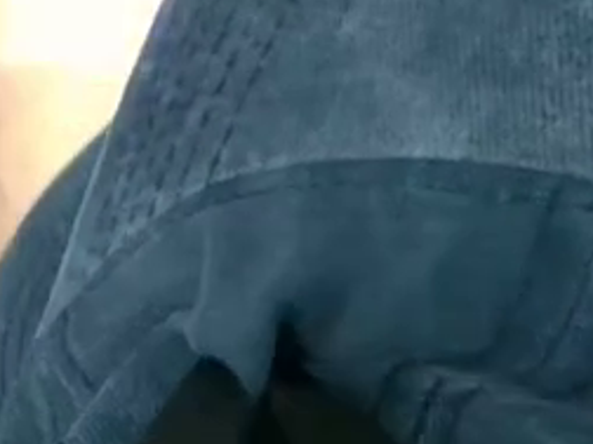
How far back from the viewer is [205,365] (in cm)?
9.7

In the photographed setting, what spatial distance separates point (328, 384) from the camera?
0.096m

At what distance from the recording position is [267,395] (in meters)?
0.089

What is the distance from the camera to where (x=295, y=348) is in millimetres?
98

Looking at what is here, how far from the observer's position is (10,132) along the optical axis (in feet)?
0.534

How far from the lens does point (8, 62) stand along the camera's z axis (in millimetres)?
156

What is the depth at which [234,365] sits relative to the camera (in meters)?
0.094

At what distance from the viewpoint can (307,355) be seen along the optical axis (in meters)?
0.098
